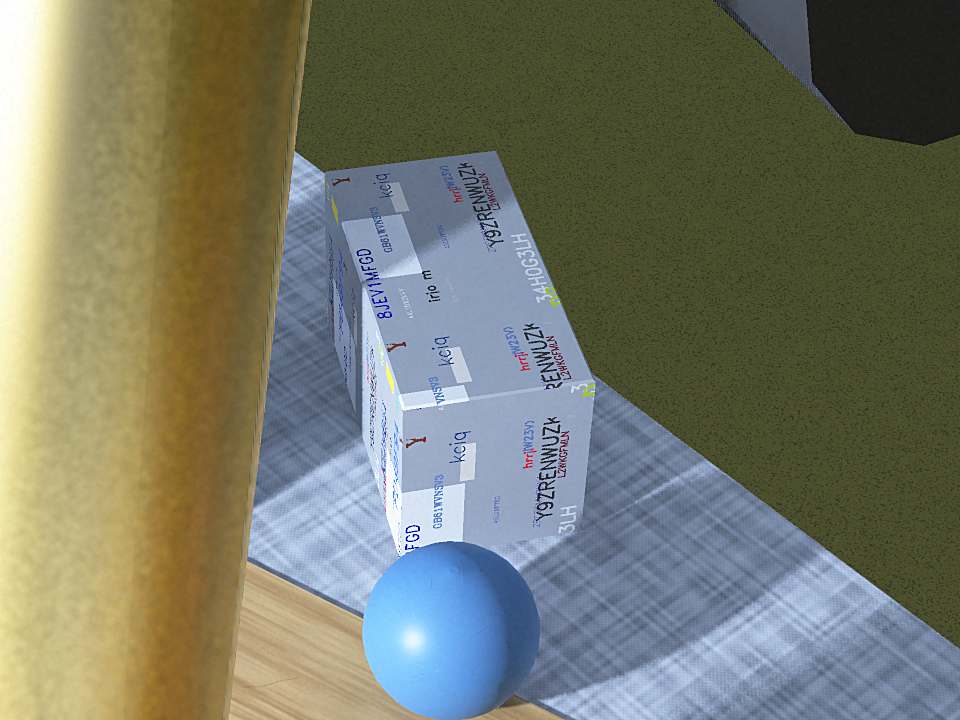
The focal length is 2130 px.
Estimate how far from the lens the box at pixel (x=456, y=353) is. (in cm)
71.2 cm
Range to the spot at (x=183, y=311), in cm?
34.4 cm
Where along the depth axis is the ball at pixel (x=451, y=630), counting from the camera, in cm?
65.2 cm
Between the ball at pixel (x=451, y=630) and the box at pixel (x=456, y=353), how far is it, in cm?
10.4 cm
